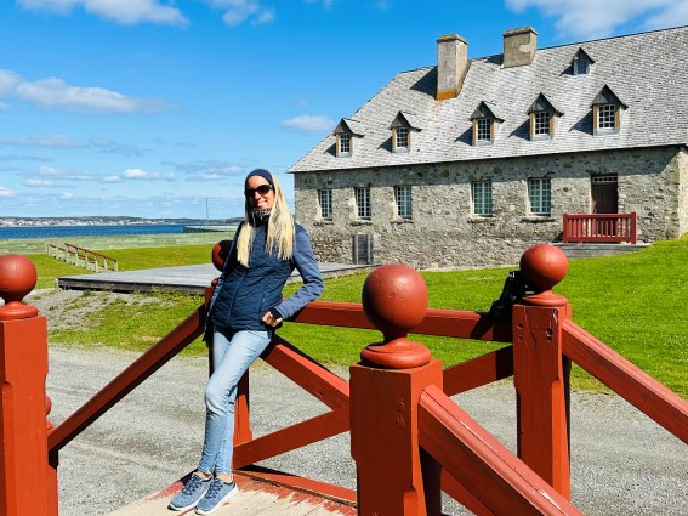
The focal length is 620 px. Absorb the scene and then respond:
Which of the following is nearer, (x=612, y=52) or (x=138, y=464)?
(x=138, y=464)

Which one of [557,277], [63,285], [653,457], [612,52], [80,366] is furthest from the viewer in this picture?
[612,52]

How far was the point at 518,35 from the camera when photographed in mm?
26209

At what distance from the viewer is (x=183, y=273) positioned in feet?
65.6

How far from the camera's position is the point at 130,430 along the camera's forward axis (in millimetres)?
6834

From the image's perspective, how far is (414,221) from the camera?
85.4ft

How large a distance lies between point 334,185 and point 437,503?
2665 cm

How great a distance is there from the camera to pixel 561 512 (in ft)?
4.25

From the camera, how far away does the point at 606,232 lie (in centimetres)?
2147

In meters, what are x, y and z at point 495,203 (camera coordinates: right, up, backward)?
(5.99, 2.16, -24.15)

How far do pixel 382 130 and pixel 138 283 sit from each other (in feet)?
47.6

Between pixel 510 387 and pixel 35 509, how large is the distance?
21.2 ft

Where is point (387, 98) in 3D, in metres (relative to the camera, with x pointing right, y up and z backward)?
(2.06, 7.47, -28.85)

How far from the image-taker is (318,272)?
138 inches

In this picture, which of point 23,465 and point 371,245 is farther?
point 371,245

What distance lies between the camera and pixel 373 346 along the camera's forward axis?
56.9 inches

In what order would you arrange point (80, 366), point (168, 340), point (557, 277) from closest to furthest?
1. point (557, 277)
2. point (168, 340)
3. point (80, 366)

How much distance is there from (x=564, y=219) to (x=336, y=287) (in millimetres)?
9522

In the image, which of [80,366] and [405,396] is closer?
[405,396]

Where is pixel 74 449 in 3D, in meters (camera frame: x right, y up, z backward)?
(-2.73, -1.94, -6.29)

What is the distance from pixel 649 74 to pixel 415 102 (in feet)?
31.4

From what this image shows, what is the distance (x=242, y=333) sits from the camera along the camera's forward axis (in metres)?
3.16

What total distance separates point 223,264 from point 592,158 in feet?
69.8
